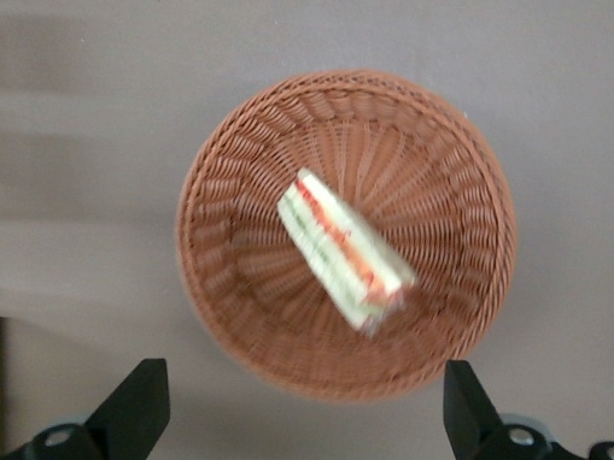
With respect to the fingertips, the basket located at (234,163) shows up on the left side of the frame.
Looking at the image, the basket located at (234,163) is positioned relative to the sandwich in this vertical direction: up.
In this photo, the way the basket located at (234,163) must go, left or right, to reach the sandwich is right.
